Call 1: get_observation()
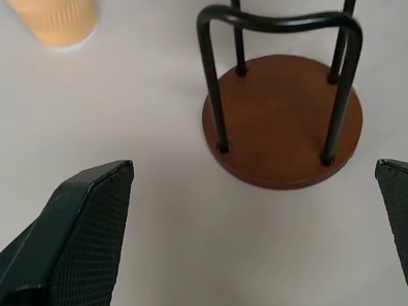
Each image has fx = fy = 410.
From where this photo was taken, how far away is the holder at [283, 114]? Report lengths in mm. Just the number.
262
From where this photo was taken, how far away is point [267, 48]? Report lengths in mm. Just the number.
298
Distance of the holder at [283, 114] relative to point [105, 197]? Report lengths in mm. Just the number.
195
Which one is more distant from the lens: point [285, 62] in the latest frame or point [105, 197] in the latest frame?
point [285, 62] in the latest frame
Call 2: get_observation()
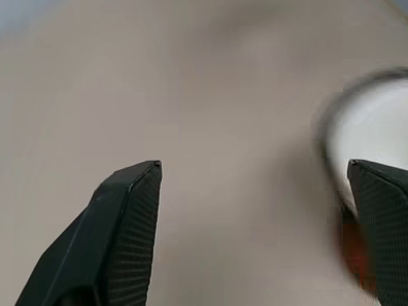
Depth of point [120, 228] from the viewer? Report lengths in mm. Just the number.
69
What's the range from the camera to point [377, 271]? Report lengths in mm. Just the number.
89
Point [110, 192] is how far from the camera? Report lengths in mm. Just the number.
77
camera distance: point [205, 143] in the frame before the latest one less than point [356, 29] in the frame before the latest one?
No
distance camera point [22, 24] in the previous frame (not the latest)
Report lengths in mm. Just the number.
348
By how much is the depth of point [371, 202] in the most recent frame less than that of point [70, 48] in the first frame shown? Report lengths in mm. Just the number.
234
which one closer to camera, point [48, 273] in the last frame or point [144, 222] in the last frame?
point [48, 273] in the last frame
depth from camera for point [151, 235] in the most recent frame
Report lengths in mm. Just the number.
89
